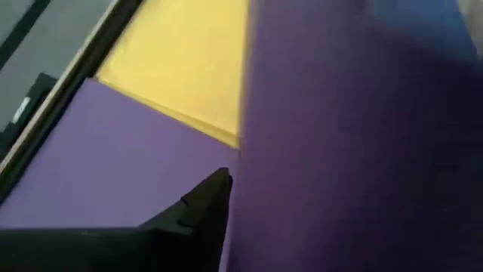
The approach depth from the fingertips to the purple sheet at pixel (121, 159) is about 21.2 cm.
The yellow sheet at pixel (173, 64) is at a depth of 37.2 cm.
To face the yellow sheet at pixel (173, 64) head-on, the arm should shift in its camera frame up.
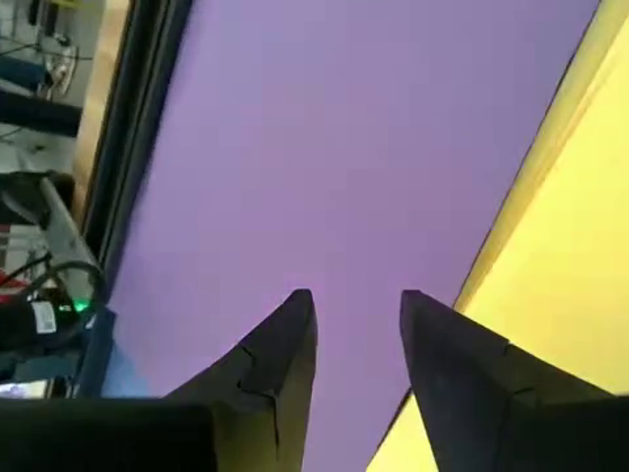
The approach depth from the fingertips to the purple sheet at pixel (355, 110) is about 9.2 cm.
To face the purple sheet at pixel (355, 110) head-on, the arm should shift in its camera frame up.
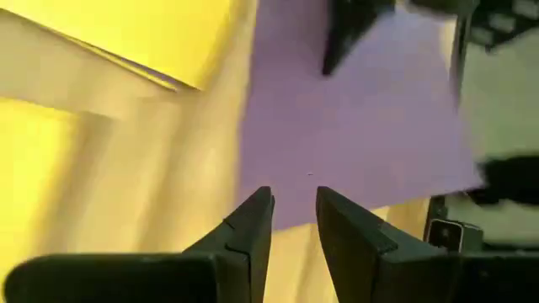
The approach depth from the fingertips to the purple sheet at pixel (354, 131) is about 22.7 cm.
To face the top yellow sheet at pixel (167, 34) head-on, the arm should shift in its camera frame up.
